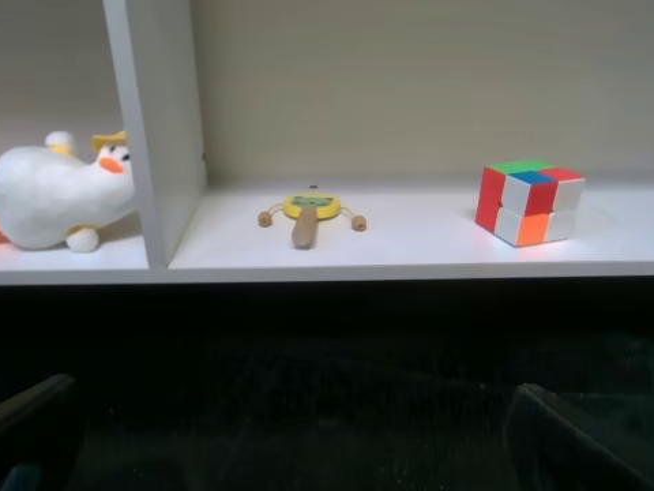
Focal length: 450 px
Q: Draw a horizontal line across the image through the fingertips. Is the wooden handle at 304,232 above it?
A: Yes.
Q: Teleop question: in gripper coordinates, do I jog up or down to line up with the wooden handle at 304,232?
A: Down.
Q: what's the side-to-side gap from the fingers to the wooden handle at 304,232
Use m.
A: 0.003 metres right.
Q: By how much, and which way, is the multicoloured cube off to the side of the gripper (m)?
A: 0.157 metres right.
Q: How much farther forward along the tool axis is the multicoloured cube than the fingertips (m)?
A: 0.214 metres.
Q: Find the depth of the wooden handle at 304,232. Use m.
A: 0.340 metres.
